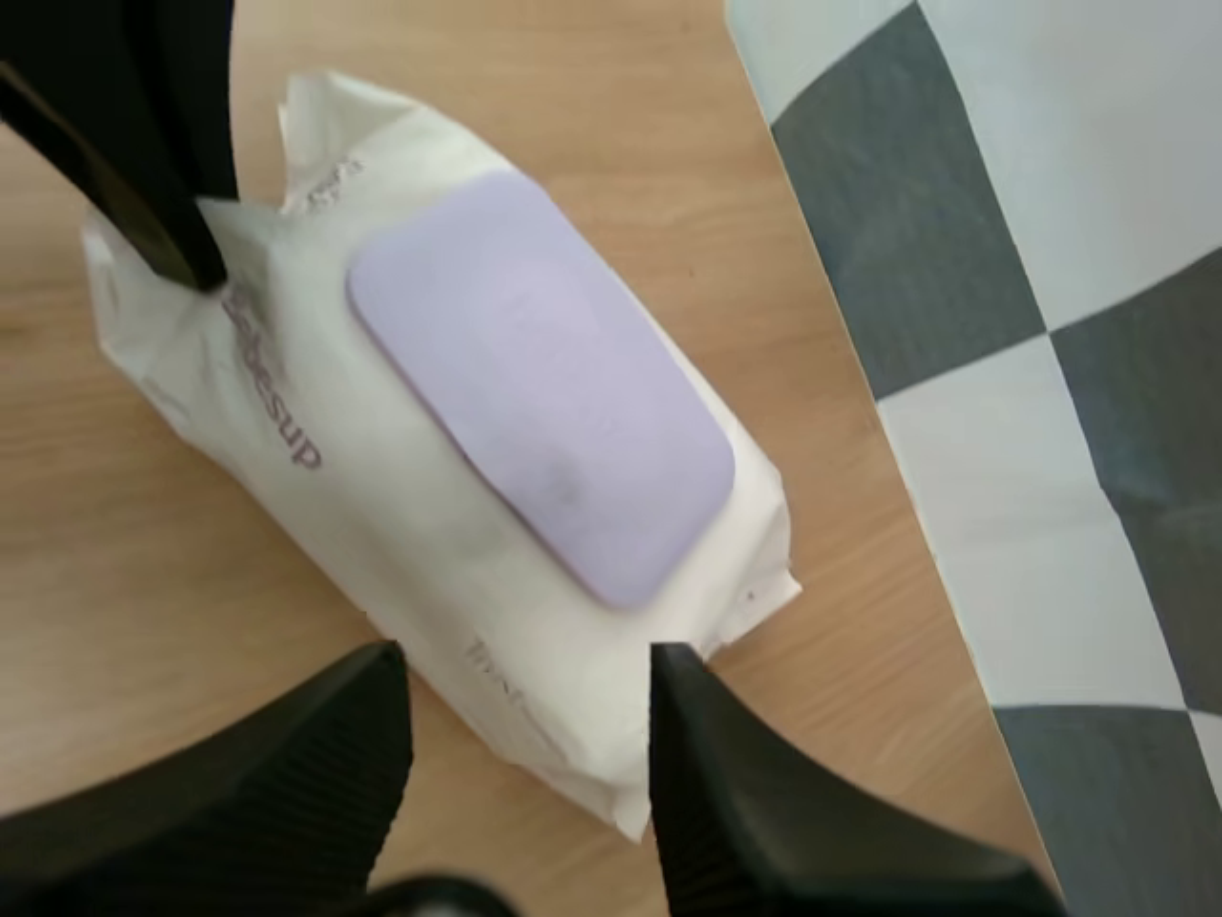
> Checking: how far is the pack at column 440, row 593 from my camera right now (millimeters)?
Around 181 mm.
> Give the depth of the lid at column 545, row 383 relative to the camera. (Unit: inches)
Its depth is about 7.5 in.
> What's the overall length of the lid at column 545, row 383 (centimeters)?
around 11.2 cm
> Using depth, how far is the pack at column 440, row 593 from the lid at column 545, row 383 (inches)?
My estimate is 2.3 in.
